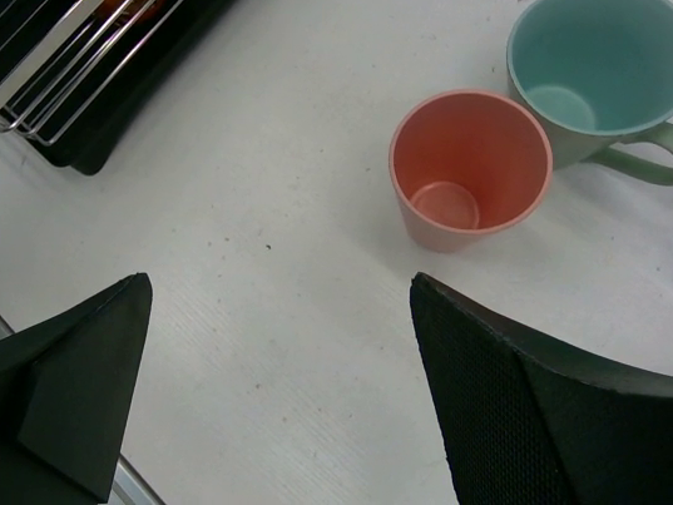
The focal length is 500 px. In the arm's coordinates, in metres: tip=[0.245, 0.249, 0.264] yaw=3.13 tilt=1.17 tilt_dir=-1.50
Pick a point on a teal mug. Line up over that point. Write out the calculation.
Teal mug: at (590, 46)
Going straight down, the gripper lands at: (346, 325)
Error right in the picture ≈ 0.183 m
Error up in the picture ≈ 0.182 m
Picture right, in the arm's axes = (cos(yaw), sin(yaw)) = (cos(3.13), sin(3.13)) = (-1.000, 0.012)
Picture up, in the arm's axes = (-sin(yaw), cos(yaw)) = (-0.012, -1.000)
Move = error right * picture right + error up * picture up = 0.183 * (-1.000, 0.012) + 0.182 * (-0.012, -1.000) = (-0.185, -0.180) m
Target = tip + move = (0.245, 0.249) + (-0.185, -0.180) = (0.060, 0.069) m
Distance to move = sqrt((-0.185)^2 + (-0.180)^2) = 0.258 m
Lined up to begin with (within 0.02 m)? 0.258 >= 0.02, so no
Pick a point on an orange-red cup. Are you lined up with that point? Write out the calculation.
Orange-red cup: at (470, 159)
Going straight down, the gripper lands at: (346, 325)
Error right in the picture ≈ 0.096 m
Error up in the picture ≈ 0.108 m
Picture right, in the arm's axes = (cos(yaw), sin(yaw)) = (cos(3.13), sin(3.13)) = (-1.000, 0.012)
Picture up, in the arm's axes = (-sin(yaw), cos(yaw)) = (-0.012, -1.000)
Move = error right * picture right + error up * picture up = 0.096 * (-1.000, 0.012) + 0.108 * (-0.012, -1.000) = (-0.097, -0.107) m
Target = tip + move = (0.245, 0.249) + (-0.097, -0.107) = (0.148, 0.142) m
Distance to move = sqrt((-0.097)^2 + (-0.107)^2) = 0.144 m
Lined up (within 0.02 m)? 0.144 >= 0.02, so no
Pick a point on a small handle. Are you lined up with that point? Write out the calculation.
Small handle: at (627, 163)
Going straight down, the gripper lands at: (346, 325)
Error right in the picture ≈ 0.199 m
Error up in the picture ≈ 0.101 m
Picture right, in the arm's axes = (cos(yaw), sin(yaw)) = (cos(3.13), sin(3.13)) = (-1.000, 0.012)
Picture up, in the arm's axes = (-sin(yaw), cos(yaw)) = (-0.012, -1.000)
Move = error right * picture right + error up * picture up = 0.199 * (-1.000, 0.012) + 0.101 * (-0.012, -1.000) = (-0.200, -0.099) m
Target = tip + move = (0.245, 0.249) + (-0.200, -0.099) = (0.045, 0.150) m
Distance to move = sqrt((-0.200)^2 + (-0.099)^2) = 0.223 m
Lined up (within 0.02 m)? 0.223 >= 0.02, so no
